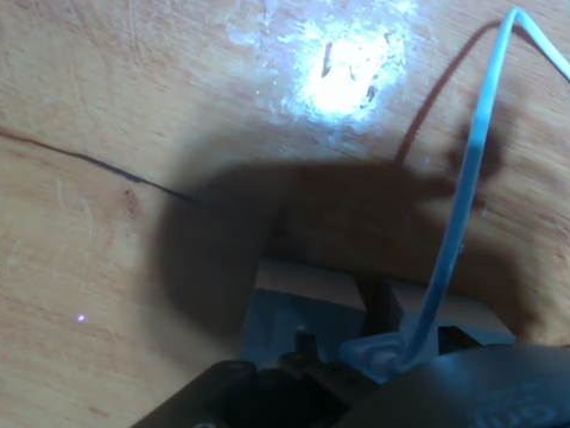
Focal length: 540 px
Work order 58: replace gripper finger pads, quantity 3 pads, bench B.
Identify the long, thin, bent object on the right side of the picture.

It is a light blue cable or cord.

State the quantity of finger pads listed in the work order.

The work order lists 3 pads.

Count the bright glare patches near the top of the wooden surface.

One glare patch.

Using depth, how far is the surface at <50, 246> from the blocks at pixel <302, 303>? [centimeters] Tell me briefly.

About 13.9cm.

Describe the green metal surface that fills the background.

The background surface is not green metal; it is light brown wood.

